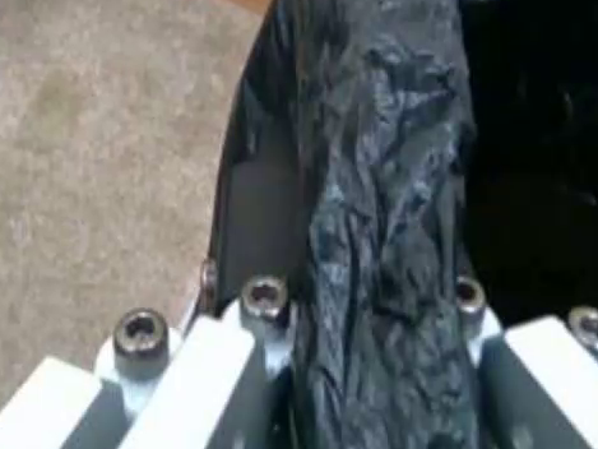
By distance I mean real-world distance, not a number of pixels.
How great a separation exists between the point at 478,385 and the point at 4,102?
1.813ft

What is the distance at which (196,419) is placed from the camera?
0.08 m

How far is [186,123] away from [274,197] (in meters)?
0.50

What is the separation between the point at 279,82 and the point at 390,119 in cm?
4.0

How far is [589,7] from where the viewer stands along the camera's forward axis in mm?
184

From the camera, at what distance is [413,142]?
0.342 ft

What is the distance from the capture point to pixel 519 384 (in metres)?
0.09

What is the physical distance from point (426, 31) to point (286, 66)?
0.122 feet

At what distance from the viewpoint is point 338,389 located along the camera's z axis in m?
0.09

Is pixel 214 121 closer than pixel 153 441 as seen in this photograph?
No

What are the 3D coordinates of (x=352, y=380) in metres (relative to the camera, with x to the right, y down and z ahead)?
(0.008, 0.017, 0.092)

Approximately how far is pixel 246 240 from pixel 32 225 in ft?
1.40

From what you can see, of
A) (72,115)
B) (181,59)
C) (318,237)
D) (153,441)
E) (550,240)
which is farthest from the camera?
(181,59)

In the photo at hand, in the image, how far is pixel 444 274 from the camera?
98mm

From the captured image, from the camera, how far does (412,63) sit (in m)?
0.11

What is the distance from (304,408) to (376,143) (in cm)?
3.4

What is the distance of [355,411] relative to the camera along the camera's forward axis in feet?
0.30

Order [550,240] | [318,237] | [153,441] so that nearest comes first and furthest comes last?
[153,441] < [318,237] < [550,240]

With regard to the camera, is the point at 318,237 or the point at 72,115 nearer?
the point at 318,237

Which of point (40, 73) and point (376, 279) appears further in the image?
point (40, 73)

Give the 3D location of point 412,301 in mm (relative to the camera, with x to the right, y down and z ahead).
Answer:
(17, 9, 96)

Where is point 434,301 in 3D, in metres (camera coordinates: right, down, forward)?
(0.020, 0.009, 0.096)

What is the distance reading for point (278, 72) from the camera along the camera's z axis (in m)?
0.14
